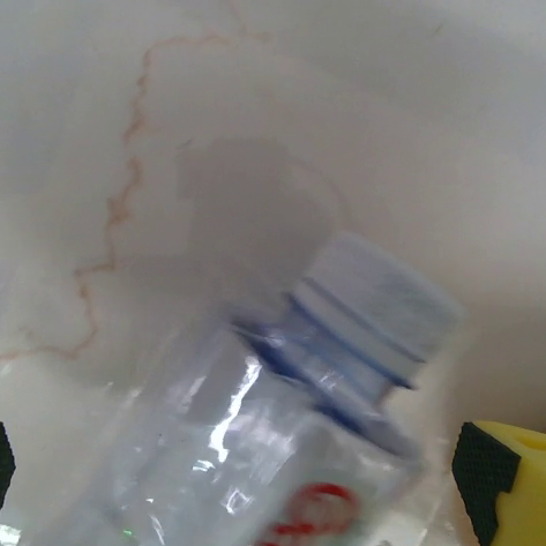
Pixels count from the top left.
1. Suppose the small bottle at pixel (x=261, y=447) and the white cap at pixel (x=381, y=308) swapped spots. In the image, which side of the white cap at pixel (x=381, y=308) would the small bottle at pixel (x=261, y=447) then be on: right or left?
right
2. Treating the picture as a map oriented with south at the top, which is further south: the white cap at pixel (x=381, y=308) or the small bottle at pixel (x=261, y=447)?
the white cap
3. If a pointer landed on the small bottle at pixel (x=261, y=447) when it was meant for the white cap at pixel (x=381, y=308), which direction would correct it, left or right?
right
